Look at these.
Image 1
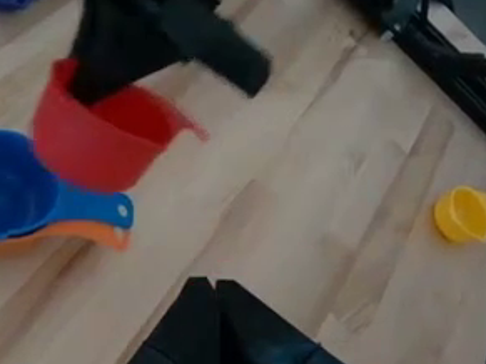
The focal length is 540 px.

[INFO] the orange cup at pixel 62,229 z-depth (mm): 372
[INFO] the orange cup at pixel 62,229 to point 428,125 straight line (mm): 555
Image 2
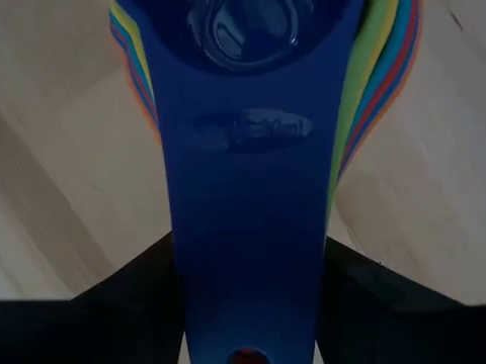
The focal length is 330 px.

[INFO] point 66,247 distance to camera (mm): 158
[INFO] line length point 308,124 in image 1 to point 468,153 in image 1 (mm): 279
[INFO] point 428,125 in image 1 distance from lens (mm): 768
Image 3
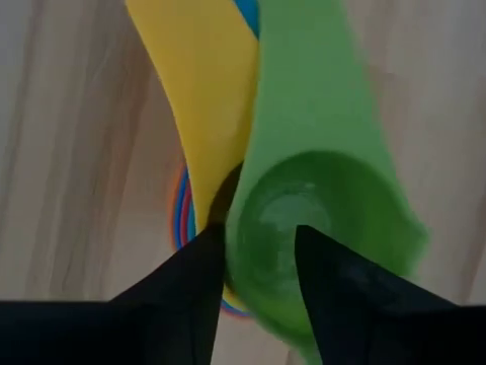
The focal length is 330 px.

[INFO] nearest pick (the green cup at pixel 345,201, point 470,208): green cup at pixel 345,201
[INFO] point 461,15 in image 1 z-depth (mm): 2863
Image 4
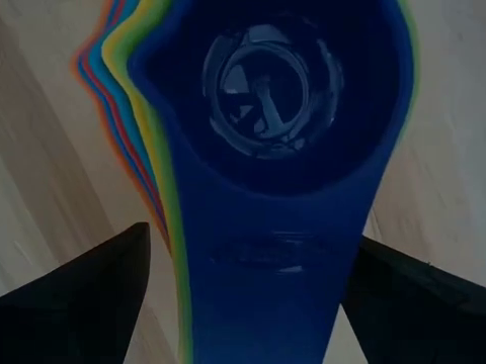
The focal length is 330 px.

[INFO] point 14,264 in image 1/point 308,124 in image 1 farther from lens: point 308,124 in image 1
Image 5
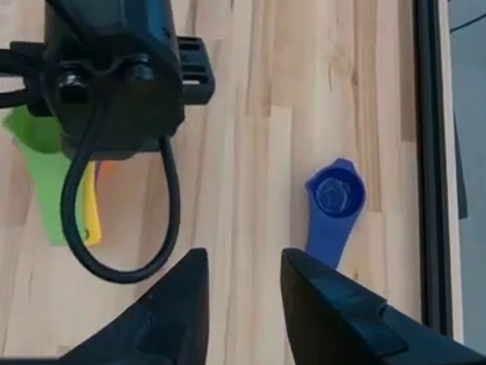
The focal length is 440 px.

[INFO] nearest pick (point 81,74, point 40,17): point 81,74
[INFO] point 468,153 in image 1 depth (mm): 791
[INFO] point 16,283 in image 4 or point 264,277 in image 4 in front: point 264,277 in image 4
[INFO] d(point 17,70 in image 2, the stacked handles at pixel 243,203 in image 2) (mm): 145
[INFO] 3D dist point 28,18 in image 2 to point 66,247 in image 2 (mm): 111
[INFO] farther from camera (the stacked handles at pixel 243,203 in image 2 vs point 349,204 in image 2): point 349,204 in image 2
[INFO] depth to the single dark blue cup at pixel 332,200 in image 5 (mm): 452
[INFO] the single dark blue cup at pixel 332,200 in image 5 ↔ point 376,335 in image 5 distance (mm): 390
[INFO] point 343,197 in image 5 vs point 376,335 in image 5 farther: point 343,197 in image 5
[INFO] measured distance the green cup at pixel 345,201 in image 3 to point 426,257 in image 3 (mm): 142
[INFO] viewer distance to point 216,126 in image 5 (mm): 461
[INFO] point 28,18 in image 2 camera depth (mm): 146
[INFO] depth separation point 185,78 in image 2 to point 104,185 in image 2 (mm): 94
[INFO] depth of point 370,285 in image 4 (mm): 86
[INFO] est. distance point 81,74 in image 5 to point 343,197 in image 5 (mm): 324
